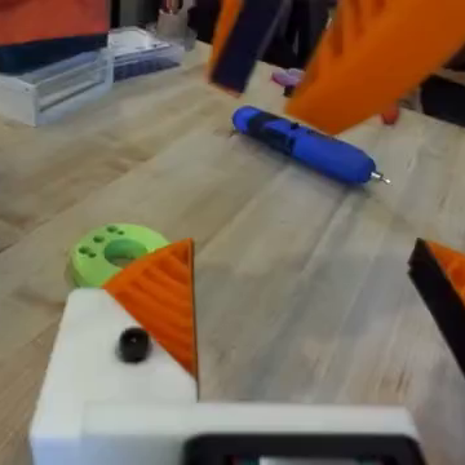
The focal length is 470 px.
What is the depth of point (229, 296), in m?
0.408
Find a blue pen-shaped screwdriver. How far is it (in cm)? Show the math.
Pixel: (308, 146)
Edge pixels: (233, 113), (389, 183)
Size in pixels = √((389 - 233)² + (183 - 113)²) = 171 px
Actual size ≈ 23.0 cm
Depth = focal length · actual size / size in pixels = 470 · 23.0 / 171 = 63.2 cm
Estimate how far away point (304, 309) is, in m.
0.410
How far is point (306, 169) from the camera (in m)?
0.618
